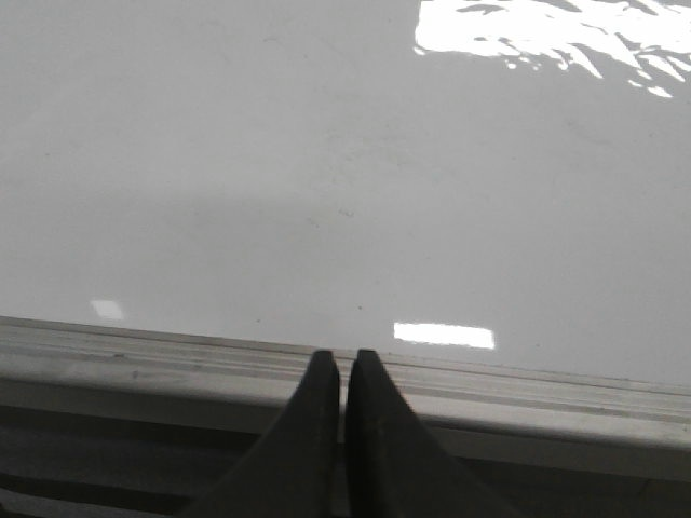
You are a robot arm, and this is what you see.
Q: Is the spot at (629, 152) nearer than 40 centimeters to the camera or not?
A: yes
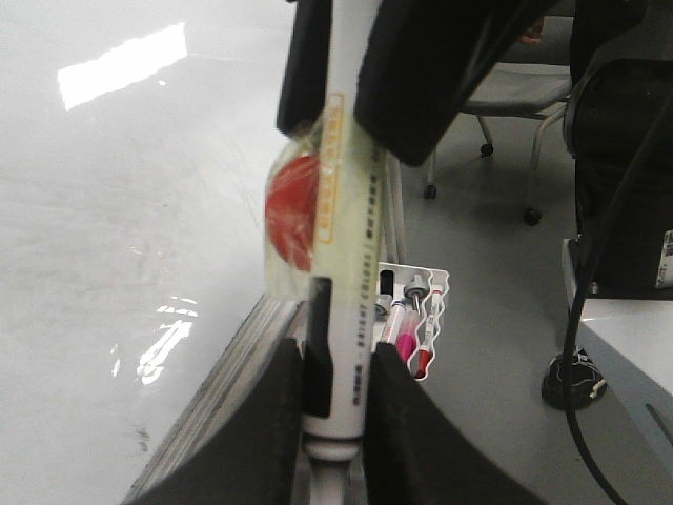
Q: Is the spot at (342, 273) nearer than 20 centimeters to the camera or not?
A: yes
